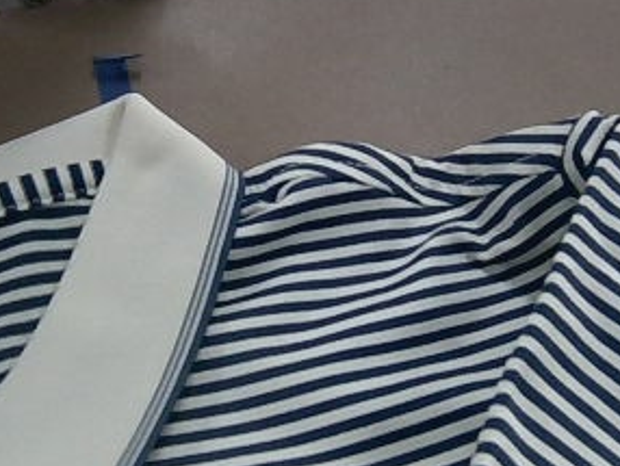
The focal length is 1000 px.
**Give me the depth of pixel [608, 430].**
23.2 cm.

